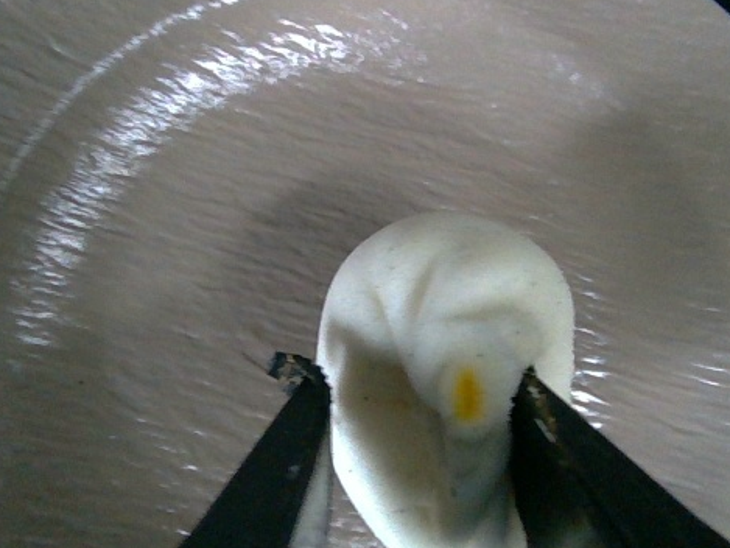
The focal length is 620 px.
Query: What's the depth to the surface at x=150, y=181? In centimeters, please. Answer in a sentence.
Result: From the viewpoint of this photo, the surface at x=150, y=181 is 12.9cm away.
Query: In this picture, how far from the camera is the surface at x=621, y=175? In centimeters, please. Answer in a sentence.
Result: The surface at x=621, y=175 is at a depth of 14.1cm.
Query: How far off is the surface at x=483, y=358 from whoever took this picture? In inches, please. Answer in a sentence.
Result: Relative to the camera, the surface at x=483, y=358 sits at a depth of 3.4in.
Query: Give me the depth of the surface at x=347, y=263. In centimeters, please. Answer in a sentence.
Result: From the viewpoint of this photo, the surface at x=347, y=263 is 10.0cm away.
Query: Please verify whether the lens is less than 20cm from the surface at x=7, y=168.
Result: Yes
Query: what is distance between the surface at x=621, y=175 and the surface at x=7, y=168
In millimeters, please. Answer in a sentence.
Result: The estimated distance from the surface at x=7, y=168 to the surface at x=621, y=175 is 129mm.
